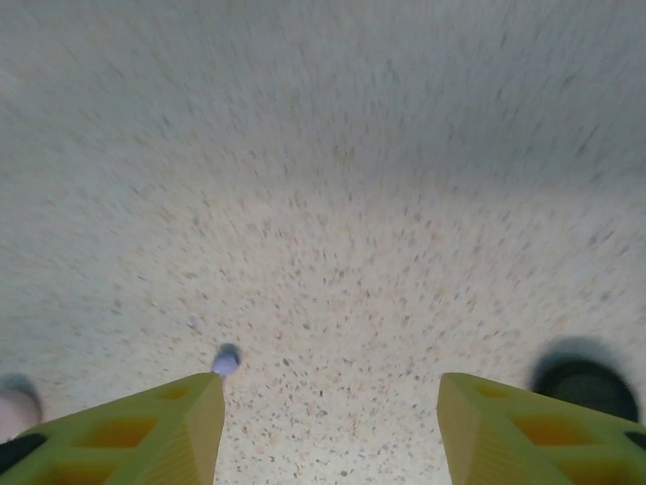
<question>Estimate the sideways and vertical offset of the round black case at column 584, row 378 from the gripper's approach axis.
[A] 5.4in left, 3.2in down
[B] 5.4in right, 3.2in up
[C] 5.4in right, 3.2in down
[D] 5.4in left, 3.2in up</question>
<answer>[C]</answer>
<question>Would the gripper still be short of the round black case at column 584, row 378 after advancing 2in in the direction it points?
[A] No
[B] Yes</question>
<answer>[B]</answer>
